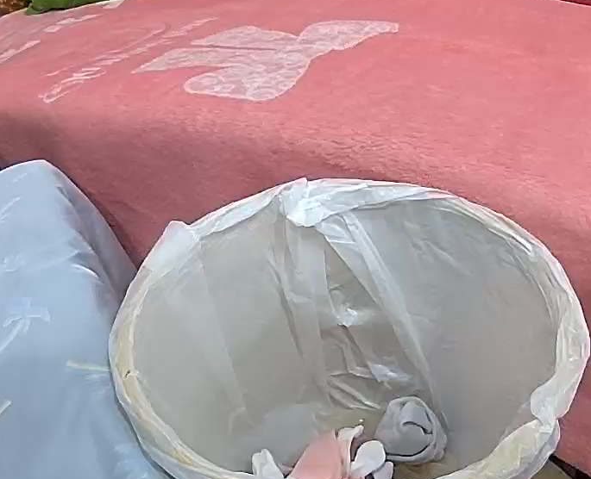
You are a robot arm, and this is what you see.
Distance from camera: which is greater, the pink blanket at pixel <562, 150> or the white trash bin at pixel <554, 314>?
the pink blanket

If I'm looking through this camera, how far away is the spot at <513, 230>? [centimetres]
31 centimetres

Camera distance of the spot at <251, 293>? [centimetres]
39 centimetres

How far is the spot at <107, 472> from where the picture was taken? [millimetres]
220 millimetres

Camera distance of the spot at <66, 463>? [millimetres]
226 millimetres

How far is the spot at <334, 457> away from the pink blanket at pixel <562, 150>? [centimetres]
29 centimetres

